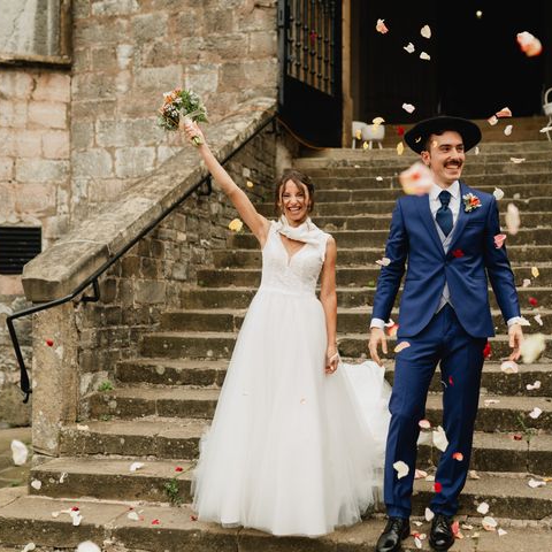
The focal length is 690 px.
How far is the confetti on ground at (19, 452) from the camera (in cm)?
414.1
